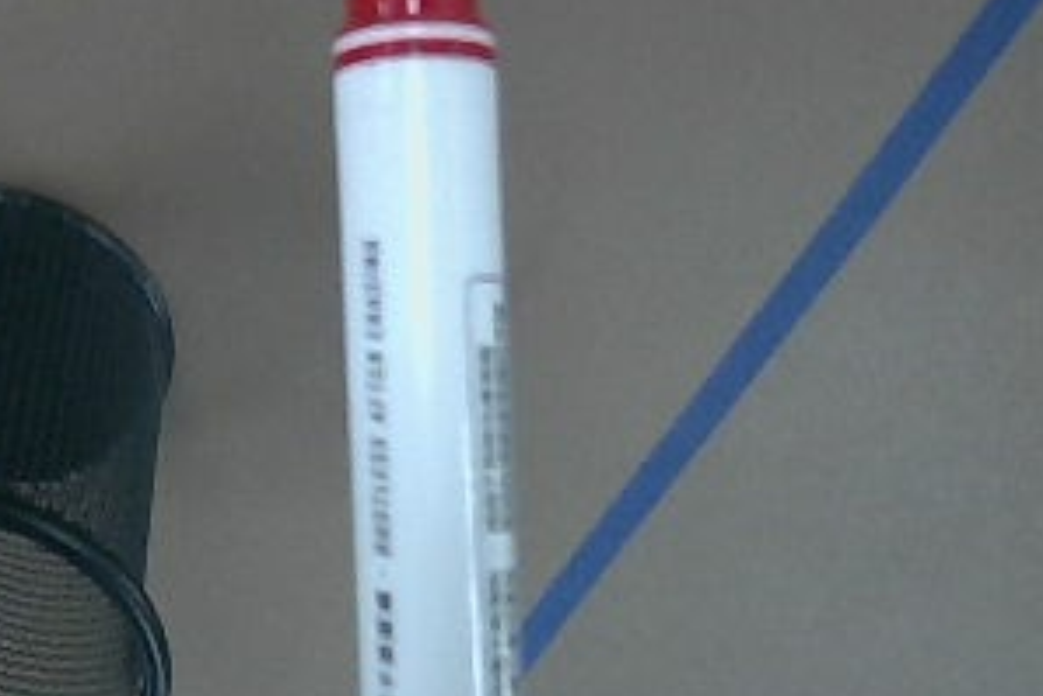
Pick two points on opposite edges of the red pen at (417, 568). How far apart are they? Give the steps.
True size ≈ 1.3 cm
Edges: (359, 571), (516, 564)
Size in pixels = sqrt((516 - 359)^2 + (571 - 564)^2) = 157 px
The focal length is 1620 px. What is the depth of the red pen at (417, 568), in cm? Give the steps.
Distance = focal length * true size / size in pixels = 1620 * 1.3 / 157 = 13.4 cm
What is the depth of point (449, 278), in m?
0.13
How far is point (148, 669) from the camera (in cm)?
27.8
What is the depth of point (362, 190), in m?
0.13
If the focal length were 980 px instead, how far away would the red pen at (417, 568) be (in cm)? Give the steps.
Distance = focal length * true size / size in pixels = 980 * 1.3 / 157 = 8.1 cm
